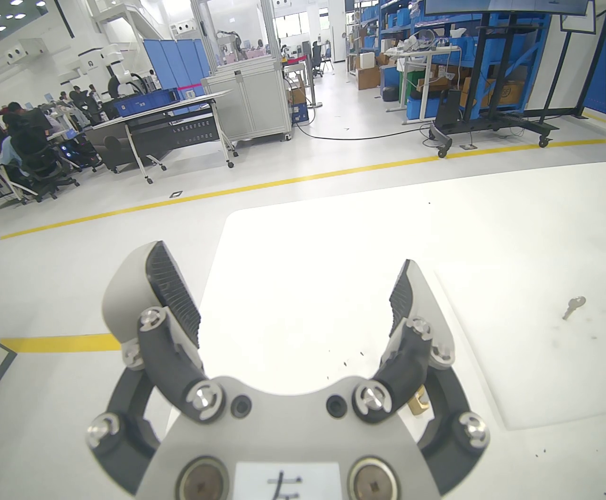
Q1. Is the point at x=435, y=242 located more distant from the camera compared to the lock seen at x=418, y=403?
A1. yes

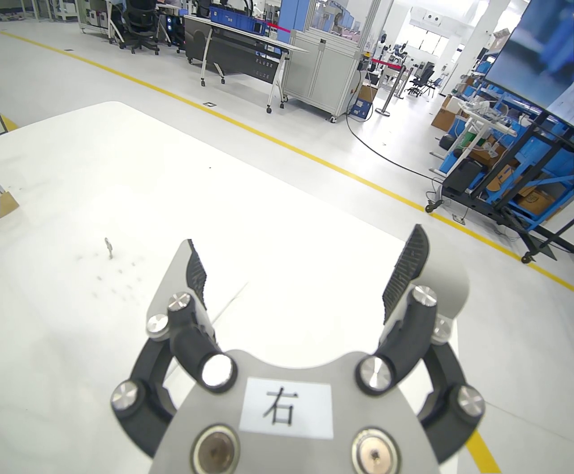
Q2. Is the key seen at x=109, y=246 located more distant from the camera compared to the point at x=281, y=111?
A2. no

